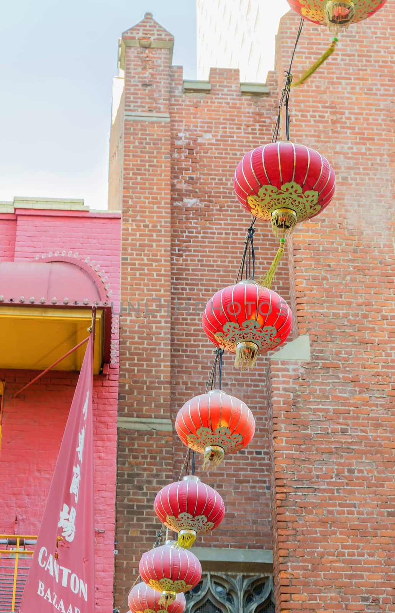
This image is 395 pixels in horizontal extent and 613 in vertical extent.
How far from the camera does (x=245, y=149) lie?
12977 mm

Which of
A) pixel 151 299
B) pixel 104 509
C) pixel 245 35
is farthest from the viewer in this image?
pixel 245 35

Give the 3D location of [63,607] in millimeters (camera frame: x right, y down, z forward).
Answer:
(-1081, 2426, 7203)

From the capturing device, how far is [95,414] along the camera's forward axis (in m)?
10.3

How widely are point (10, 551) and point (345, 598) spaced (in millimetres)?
3572

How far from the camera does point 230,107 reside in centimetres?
1326

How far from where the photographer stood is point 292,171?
6.98 m

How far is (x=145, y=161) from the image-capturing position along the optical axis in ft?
41.1

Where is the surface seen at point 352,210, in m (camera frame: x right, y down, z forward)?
(2.03, -1.26, 11.69)

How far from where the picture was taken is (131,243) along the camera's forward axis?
12.0m

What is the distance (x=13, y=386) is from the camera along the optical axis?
1035cm

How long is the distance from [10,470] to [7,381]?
106 centimetres

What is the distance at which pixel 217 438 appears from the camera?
27.6ft

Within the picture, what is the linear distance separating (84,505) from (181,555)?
1.63 metres

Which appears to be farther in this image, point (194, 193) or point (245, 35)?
point (245, 35)

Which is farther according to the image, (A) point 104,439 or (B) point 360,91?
(B) point 360,91

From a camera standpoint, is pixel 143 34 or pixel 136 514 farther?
pixel 143 34

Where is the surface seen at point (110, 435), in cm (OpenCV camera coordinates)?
(-99, 147, 1021)

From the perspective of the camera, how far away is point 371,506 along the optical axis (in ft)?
32.9

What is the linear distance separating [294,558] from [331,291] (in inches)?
131

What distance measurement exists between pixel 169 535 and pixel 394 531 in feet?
8.86

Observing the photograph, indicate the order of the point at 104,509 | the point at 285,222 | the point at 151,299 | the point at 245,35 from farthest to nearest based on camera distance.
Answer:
the point at 245,35, the point at 151,299, the point at 104,509, the point at 285,222

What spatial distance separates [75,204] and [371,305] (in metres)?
4.01
